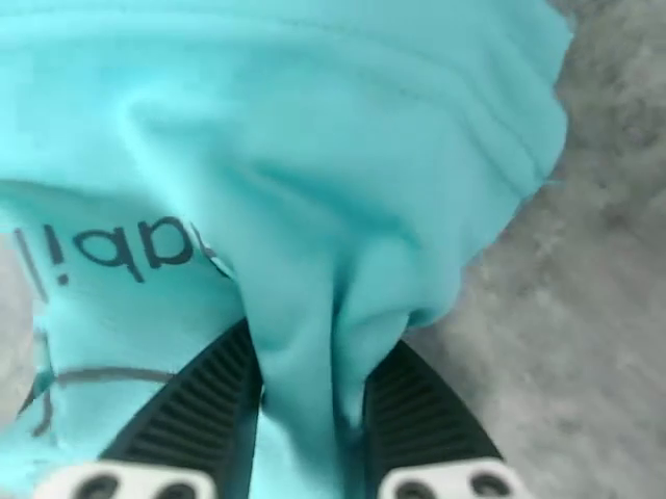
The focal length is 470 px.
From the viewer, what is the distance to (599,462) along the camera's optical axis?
146 mm

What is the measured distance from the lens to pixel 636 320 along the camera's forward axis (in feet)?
0.422

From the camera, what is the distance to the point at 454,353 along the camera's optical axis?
13.7cm

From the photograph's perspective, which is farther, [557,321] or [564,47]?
[557,321]

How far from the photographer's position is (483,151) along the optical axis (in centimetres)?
11.0

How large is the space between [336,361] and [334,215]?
3.6cm

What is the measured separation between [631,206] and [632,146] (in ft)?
0.050

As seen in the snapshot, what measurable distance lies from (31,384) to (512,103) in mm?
167

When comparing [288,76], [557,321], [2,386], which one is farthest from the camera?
[2,386]

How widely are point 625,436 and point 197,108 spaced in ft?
0.504

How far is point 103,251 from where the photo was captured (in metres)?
0.129

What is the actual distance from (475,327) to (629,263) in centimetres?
4.3

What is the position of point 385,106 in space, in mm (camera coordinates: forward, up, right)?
(108, 33, 10)

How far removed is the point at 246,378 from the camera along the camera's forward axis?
0.104 metres

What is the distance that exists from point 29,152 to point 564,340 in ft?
0.503

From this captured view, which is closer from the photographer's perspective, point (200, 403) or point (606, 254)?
point (200, 403)

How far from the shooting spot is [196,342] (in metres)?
0.136

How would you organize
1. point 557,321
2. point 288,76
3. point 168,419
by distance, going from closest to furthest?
point 168,419 < point 288,76 < point 557,321

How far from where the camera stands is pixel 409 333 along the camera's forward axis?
13.7 centimetres

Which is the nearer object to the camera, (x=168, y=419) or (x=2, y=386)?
(x=168, y=419)

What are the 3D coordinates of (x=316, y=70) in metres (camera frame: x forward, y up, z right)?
(0.107, 0.041, -0.006)

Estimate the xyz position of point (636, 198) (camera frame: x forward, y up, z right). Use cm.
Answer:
(11.7, 1.3, 7.3)

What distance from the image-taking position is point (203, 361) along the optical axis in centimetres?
10.6
